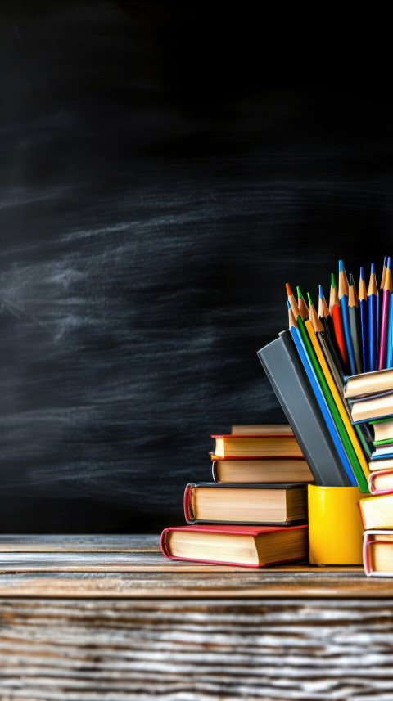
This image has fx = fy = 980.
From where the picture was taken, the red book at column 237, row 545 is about 0.645 metres away.
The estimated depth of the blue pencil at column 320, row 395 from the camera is 0.672 metres.
